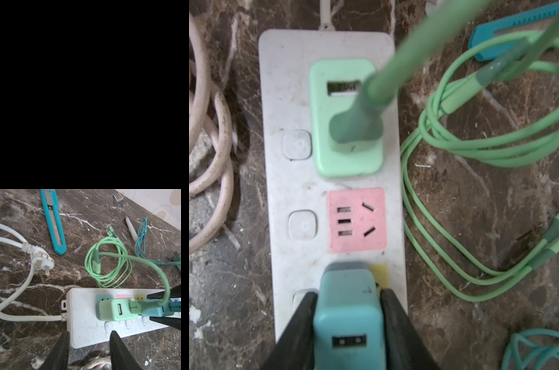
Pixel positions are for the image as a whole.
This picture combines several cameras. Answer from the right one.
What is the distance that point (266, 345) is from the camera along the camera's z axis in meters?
0.135

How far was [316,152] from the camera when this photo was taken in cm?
7.1

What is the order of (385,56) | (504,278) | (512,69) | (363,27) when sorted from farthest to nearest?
(504,278) → (363,27) → (385,56) → (512,69)

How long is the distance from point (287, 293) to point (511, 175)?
0.183 m

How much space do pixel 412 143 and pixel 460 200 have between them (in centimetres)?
6.2

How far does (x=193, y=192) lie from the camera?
11.4 centimetres

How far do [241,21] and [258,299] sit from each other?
17.6 centimetres

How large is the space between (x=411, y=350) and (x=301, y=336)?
3.4cm

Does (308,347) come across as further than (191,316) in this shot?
No

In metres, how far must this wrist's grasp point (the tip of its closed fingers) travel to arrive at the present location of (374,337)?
0.022

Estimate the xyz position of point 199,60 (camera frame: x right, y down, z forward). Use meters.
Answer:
(-0.101, -0.068, 0.108)

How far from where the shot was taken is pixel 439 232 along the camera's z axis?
0.166 meters

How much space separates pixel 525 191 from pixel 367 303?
0.167 meters

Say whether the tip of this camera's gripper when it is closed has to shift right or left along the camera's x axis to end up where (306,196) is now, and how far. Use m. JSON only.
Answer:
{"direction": "left", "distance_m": 0.025}

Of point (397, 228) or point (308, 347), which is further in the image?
point (397, 228)

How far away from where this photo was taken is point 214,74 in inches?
4.91

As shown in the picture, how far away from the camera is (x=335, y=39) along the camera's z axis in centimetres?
11.4

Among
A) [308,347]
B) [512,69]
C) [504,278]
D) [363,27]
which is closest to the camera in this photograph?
[308,347]

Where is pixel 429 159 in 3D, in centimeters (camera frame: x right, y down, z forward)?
(4.0, -1.9, 16.4)

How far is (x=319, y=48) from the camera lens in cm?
11.2

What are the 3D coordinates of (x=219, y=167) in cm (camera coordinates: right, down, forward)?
(-9.4, -1.0, 11.5)

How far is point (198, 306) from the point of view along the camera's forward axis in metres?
0.124

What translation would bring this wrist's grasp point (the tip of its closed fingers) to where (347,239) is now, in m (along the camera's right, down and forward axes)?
(-0.003, -0.021, 0.024)

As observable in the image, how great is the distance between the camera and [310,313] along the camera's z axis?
77 mm

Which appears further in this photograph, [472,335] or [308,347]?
[472,335]

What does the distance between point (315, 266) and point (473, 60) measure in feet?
0.598

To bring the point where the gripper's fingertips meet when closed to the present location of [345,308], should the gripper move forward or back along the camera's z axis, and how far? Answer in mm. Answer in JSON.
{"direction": "back", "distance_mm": 18}
